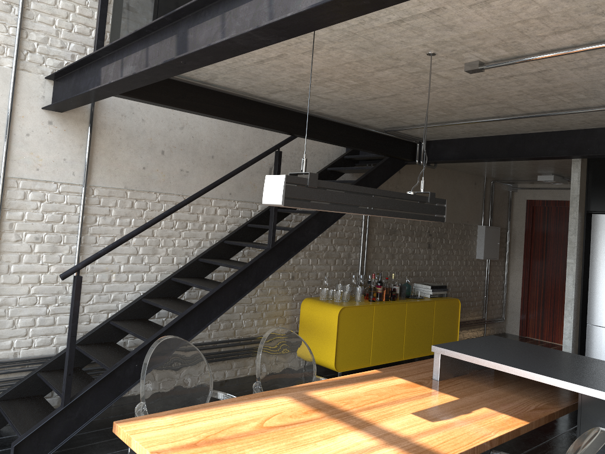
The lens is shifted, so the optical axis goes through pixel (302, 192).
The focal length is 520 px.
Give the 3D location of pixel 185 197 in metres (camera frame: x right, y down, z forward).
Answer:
(-1.06, 0.04, 4.71)

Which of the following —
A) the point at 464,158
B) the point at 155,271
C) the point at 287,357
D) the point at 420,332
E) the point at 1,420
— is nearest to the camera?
the point at 287,357

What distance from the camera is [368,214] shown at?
2.27 metres

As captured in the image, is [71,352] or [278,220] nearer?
[71,352]

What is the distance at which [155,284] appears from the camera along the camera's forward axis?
14.9ft

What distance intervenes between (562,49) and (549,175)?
508 centimetres

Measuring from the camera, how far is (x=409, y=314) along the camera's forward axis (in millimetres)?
5859

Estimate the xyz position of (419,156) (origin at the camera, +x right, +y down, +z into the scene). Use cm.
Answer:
(118, -37, 530)

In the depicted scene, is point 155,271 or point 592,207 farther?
point 592,207

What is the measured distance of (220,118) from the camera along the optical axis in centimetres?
378

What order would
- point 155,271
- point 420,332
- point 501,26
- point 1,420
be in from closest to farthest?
point 501,26
point 1,420
point 155,271
point 420,332

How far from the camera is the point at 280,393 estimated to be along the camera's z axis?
8.31 feet

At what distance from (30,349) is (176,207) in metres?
1.58

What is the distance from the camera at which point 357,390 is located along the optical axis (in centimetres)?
268

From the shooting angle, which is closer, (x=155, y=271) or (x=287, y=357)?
(x=287, y=357)

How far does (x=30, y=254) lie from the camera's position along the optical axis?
387 centimetres

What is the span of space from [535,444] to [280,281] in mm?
2680

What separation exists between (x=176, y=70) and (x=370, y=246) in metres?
4.30

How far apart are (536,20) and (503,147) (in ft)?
8.59

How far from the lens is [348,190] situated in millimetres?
2185

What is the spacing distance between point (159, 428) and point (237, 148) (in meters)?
3.33

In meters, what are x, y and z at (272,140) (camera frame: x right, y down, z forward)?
(-0.31, -0.54, 5.35)

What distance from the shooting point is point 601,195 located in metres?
5.06
